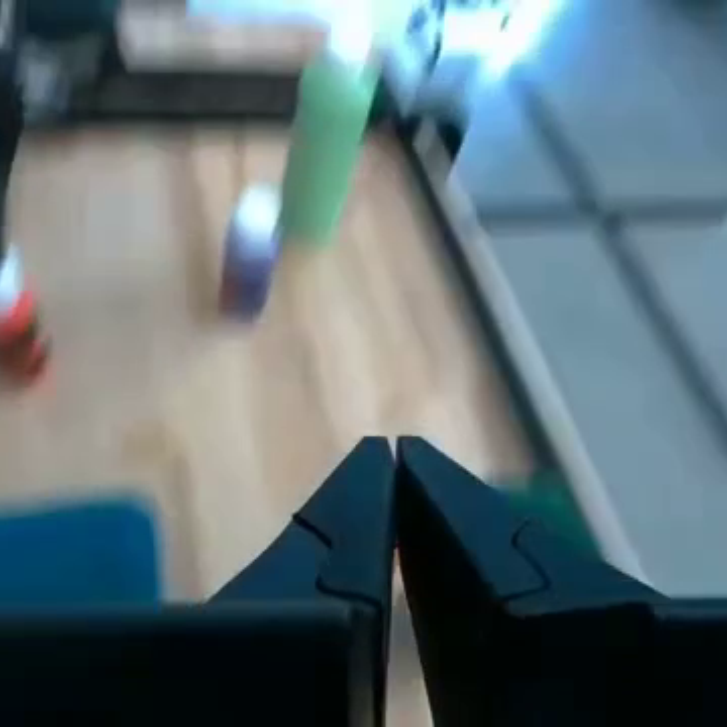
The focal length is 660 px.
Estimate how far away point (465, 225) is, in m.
0.56
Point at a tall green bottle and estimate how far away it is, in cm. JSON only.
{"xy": [340, 77], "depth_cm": 41.7}
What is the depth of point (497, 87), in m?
2.24
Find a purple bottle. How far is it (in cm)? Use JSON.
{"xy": [255, 221], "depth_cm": 39.5}
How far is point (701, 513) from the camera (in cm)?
149.0
